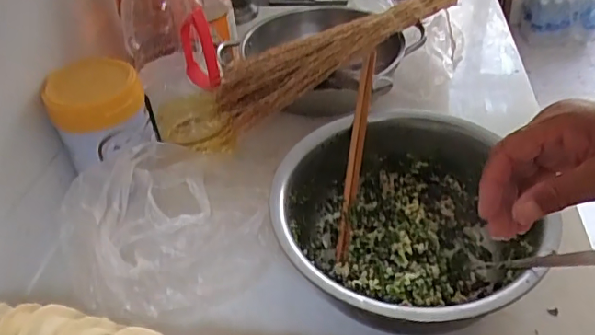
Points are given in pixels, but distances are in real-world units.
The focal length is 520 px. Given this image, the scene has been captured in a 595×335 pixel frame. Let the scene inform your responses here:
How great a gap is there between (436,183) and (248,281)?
23.7cm

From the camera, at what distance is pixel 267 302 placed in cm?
53.5

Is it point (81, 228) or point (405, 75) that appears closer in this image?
point (81, 228)

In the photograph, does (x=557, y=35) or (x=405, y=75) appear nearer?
(x=405, y=75)

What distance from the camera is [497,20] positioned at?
3.074 feet

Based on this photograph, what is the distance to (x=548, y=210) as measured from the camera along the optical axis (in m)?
0.323

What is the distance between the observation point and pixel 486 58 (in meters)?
0.839

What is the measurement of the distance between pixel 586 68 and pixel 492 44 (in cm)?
144.7

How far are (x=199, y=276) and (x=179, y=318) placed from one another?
4.2 cm

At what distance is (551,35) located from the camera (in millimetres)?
2135

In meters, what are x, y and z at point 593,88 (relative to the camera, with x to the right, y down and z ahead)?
(1.136, -0.302, 1.953)

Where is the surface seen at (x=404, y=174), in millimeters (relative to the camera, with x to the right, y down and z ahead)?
(128, 8, 618)

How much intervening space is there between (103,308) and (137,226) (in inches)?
3.19

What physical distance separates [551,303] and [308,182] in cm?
27.3

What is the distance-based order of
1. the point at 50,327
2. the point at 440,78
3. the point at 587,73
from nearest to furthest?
the point at 50,327
the point at 440,78
the point at 587,73

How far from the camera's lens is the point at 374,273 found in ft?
1.633

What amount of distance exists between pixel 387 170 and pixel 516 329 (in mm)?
220

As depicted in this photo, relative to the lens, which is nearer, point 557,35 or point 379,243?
point 379,243

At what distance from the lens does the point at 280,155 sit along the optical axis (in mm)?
698

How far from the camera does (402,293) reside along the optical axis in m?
0.462

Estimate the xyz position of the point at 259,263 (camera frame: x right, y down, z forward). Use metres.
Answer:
(-0.038, 0.097, 0.530)

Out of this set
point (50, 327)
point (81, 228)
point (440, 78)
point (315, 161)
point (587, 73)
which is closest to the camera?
point (50, 327)

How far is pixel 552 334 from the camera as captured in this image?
48.6 centimetres
